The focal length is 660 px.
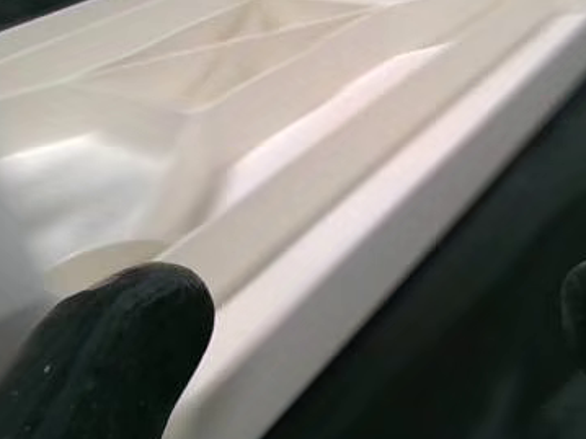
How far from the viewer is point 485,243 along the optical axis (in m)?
0.25

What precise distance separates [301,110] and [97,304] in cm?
24.7

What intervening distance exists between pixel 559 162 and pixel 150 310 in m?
0.24

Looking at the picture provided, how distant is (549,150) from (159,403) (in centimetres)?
25.3

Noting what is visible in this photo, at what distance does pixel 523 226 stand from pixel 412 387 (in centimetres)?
9.2

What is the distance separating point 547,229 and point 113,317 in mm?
208

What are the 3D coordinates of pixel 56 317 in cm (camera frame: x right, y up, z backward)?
(-2.8, -1.1, -7.9)

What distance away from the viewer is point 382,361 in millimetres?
202

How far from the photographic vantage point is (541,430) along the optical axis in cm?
17.9

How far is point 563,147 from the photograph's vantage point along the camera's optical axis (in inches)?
11.54

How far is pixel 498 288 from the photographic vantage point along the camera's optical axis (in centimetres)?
22.5

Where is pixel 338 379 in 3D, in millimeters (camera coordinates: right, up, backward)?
(14, -48, -197)

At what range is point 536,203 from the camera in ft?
0.86

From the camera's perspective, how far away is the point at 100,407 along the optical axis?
0.07 m

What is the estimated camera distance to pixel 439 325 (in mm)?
213

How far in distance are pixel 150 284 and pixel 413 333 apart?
14.0 cm

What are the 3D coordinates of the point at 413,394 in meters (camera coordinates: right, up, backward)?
(0.035, -0.051, -0.192)

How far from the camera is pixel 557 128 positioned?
0.31m
